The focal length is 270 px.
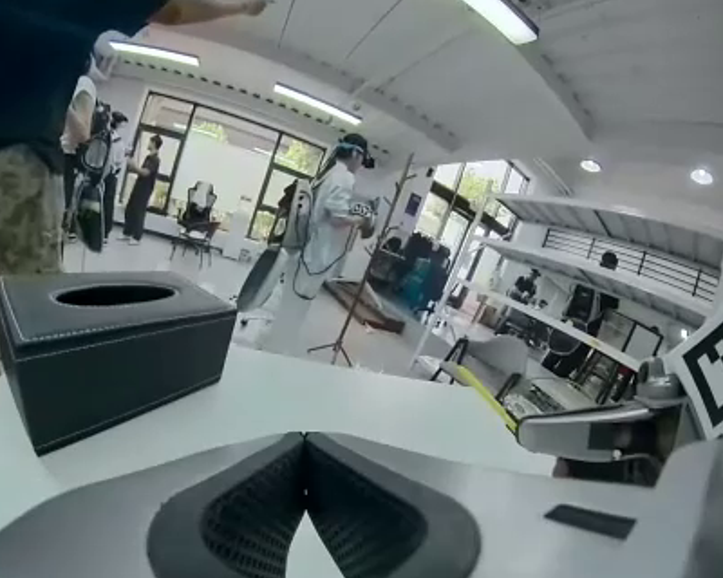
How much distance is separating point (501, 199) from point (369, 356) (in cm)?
192.9

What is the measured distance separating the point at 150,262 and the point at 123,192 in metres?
2.153

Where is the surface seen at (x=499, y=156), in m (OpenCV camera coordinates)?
(1.905, -1.769, 3.431)

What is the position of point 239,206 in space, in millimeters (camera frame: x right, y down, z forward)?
(-2083, -1473, 4337)

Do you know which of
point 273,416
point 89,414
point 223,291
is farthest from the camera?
point 223,291

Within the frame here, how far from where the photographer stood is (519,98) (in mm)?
2245

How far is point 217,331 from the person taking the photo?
0.794ft

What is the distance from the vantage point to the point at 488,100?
2497 mm

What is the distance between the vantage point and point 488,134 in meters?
3.172

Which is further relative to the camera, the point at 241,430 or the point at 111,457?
the point at 241,430

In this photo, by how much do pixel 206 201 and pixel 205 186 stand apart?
0.238m

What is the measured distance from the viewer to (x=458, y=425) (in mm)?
438

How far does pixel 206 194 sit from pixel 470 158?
4.049m

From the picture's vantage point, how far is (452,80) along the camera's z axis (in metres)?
2.404

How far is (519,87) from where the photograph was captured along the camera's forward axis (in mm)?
2103

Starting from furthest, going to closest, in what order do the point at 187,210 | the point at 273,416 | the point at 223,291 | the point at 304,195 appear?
the point at 187,210 > the point at 223,291 > the point at 304,195 > the point at 273,416

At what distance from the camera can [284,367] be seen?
38.5 centimetres

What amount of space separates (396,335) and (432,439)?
11.485 ft

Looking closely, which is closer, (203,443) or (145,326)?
(145,326)

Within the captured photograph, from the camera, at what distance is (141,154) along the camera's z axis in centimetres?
339.8

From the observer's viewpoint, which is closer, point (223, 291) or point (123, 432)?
point (123, 432)

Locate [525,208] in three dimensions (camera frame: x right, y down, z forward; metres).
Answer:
(1.495, -0.722, 2.344)

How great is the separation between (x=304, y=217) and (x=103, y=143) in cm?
115.9
